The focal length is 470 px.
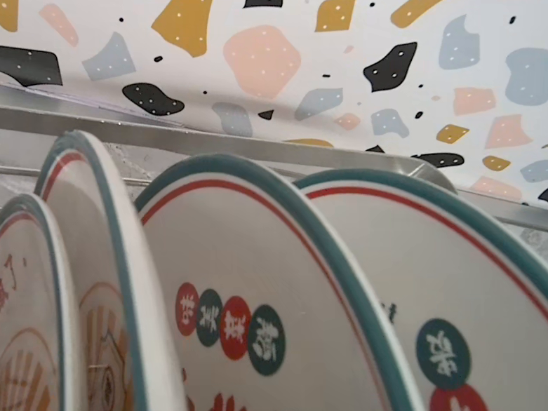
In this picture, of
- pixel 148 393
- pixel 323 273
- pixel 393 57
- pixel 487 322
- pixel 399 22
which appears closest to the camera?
pixel 148 393

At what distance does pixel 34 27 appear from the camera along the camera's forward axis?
0.299 m

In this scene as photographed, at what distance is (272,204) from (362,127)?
306 millimetres

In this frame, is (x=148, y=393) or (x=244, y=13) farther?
(x=244, y=13)

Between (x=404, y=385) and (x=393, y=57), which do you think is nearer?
(x=404, y=385)

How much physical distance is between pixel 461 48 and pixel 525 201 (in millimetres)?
214

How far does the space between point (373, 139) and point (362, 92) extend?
0.180 ft

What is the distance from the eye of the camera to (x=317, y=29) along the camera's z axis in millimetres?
331

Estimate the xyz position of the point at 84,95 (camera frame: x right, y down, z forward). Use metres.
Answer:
(-0.152, -0.082, 0.353)

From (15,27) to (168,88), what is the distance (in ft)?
0.386

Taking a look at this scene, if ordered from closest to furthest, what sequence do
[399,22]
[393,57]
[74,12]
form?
[74,12], [399,22], [393,57]

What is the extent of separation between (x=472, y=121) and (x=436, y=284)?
305 millimetres

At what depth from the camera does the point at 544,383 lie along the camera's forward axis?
12.4 centimetres

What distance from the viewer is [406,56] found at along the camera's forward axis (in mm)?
357

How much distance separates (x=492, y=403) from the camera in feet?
0.450

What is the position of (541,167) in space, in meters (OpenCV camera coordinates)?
(0.228, -0.032, 0.473)

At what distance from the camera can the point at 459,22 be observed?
338 mm

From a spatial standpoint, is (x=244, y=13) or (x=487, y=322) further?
(x=244, y=13)

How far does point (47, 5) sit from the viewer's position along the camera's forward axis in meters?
0.288

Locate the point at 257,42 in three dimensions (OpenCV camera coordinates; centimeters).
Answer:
(-1.4, -10.7, 33.3)

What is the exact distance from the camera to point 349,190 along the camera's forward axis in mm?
159

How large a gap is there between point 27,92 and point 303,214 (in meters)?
0.309

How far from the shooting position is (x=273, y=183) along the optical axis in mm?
120
